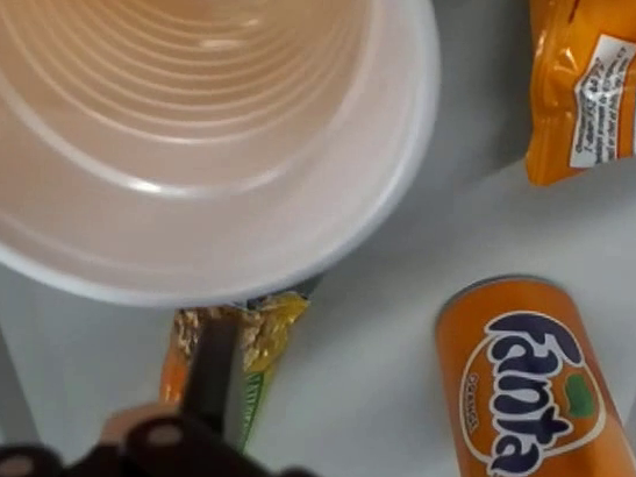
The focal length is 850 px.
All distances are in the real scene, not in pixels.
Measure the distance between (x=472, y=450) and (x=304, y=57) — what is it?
139mm

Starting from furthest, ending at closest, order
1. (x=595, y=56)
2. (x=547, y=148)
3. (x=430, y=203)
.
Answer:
(x=430, y=203) > (x=547, y=148) > (x=595, y=56)

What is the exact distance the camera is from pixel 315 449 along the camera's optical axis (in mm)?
393

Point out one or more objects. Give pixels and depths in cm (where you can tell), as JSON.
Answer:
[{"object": "orange cup", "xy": [142, 134]}, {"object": "orange Fanta can", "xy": [536, 400], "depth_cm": 27.5}, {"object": "grey tray", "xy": [376, 389], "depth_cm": 36.6}, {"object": "wrapped bar", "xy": [270, 330], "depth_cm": 31.1}]

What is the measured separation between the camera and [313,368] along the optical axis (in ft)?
1.169

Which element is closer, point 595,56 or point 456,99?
point 595,56

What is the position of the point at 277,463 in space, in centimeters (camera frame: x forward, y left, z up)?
(39.9, 1.9, -10.6)

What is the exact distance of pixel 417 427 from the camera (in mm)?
383

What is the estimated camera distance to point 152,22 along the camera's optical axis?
0.237 meters

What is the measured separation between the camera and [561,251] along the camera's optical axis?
31.8 cm

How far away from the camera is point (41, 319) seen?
13.22 inches

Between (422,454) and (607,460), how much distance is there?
0.479 ft

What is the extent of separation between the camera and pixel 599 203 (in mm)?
304

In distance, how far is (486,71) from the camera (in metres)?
0.270

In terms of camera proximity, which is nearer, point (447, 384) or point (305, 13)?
point (305, 13)

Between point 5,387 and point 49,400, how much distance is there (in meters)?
0.022

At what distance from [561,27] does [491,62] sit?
4.0 centimetres

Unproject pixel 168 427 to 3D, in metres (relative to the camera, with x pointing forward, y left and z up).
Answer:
(0.114, 0.020, -0.026)
